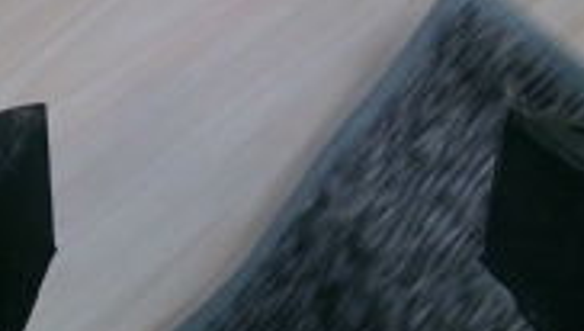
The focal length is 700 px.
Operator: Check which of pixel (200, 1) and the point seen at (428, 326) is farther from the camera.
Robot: pixel (200, 1)
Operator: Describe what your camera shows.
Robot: A blurry view of a dark grey, textured mat or cloth with a blue-grey border lying on a pale wood-like surface, with my dark gripper fingers at the left and right edges.
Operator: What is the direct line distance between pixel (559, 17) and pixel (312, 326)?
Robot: 10.2 cm
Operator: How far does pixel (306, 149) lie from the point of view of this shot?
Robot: 17.1 cm
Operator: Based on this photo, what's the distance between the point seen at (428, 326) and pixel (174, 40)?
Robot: 9.3 cm
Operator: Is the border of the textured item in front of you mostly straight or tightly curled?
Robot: Mostly straight, slightly curved
